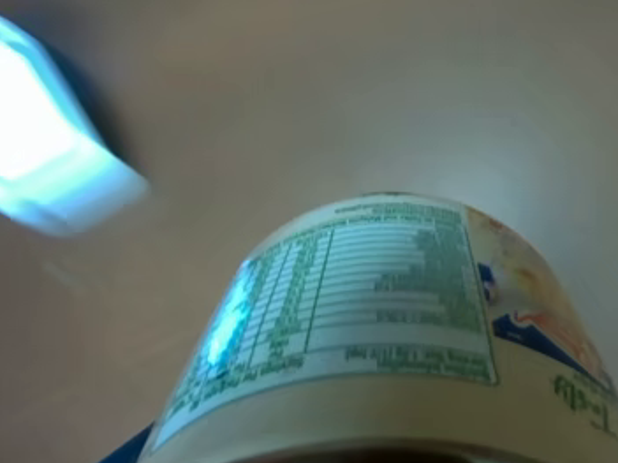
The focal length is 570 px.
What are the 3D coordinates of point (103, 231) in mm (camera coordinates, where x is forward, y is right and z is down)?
(489, -162, 0)

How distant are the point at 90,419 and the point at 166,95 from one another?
0.857ft

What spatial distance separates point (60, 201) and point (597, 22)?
16.16 inches

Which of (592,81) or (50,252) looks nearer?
(592,81)

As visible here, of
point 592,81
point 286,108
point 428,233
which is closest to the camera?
point 428,233

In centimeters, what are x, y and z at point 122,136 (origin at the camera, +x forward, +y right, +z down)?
(49.9, -15.0, -7.8)

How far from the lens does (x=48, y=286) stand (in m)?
0.497

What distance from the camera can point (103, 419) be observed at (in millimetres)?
460

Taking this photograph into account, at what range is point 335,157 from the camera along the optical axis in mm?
437

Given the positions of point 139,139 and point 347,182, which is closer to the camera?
point 347,182

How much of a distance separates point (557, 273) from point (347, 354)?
346 millimetres

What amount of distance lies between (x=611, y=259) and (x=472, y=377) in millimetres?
350

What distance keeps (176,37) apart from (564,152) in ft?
1.074

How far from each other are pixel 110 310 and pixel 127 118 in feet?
0.516

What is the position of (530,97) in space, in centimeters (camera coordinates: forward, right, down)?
(39.7, 16.1, -9.8)

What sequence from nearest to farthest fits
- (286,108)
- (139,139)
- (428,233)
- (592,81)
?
1. (428,233)
2. (592,81)
3. (286,108)
4. (139,139)

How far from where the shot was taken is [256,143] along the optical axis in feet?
1.508

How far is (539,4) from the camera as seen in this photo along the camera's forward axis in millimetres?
406

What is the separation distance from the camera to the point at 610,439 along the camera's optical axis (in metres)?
0.063

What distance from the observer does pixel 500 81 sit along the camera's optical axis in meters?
0.406

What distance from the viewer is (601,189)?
0.370 metres

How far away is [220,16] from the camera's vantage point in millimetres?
484

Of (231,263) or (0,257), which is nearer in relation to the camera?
(231,263)
